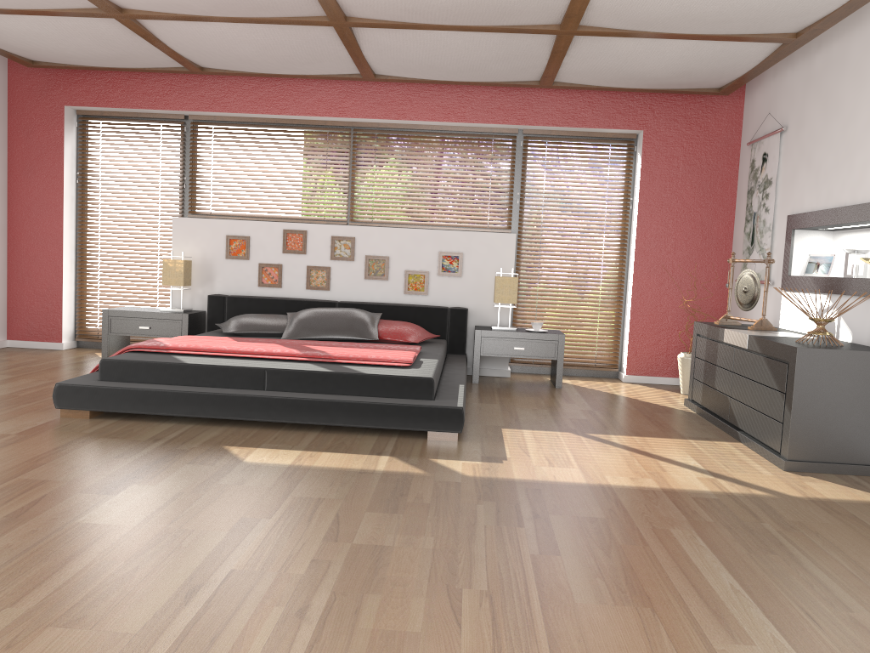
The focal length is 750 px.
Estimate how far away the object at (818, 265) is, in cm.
492.1
